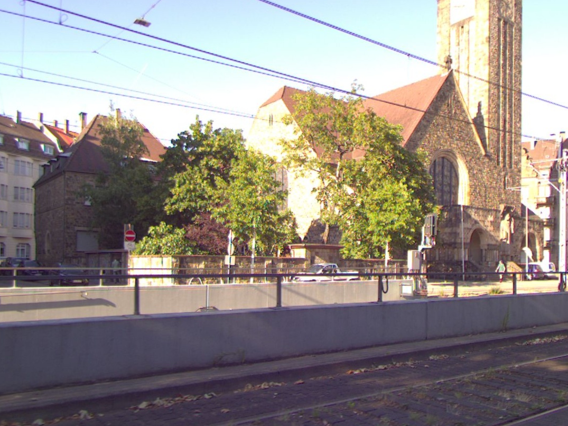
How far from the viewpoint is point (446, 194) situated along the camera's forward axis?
2167 inches

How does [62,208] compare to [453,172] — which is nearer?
[62,208]

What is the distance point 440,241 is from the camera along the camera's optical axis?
49.9 meters

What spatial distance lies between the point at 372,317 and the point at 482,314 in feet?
9.67

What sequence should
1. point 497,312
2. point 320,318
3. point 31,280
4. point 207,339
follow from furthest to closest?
1. point 31,280
2. point 497,312
3. point 320,318
4. point 207,339

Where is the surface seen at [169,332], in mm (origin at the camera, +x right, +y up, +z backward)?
(-1326, -1337, -5993)

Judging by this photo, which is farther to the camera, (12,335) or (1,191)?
(1,191)

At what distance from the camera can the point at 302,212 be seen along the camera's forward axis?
52.9 metres

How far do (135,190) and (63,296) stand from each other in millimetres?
28435

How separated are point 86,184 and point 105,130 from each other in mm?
5466

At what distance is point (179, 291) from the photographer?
1459cm

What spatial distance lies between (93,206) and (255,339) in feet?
151

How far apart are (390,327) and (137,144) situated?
41523 millimetres

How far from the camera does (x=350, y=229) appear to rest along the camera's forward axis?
3751 centimetres

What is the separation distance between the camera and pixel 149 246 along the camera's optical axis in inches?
1286

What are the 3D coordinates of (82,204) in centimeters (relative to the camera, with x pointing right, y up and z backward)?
(-1862, 74, -4866)

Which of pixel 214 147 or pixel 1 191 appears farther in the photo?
pixel 1 191

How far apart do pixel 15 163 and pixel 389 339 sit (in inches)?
3036

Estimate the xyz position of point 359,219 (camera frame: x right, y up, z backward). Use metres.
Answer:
(5.63, -0.49, -38.48)

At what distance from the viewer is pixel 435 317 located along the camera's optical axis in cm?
890

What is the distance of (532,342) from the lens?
8.47m

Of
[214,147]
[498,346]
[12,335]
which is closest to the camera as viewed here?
[12,335]

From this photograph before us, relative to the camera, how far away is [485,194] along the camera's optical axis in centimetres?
5805
